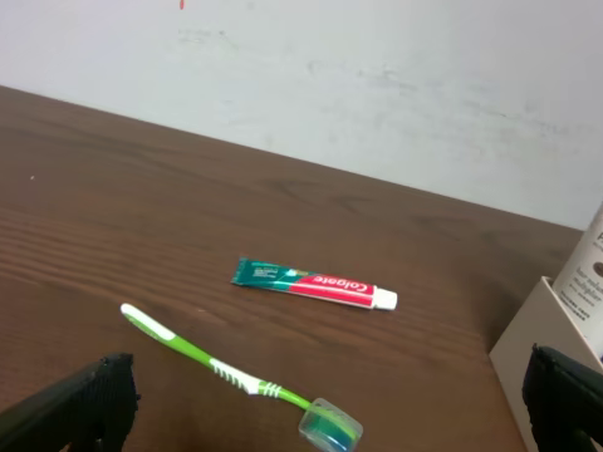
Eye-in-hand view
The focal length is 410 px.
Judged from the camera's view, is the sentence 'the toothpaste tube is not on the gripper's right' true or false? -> true
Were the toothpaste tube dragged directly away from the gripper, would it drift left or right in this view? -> left
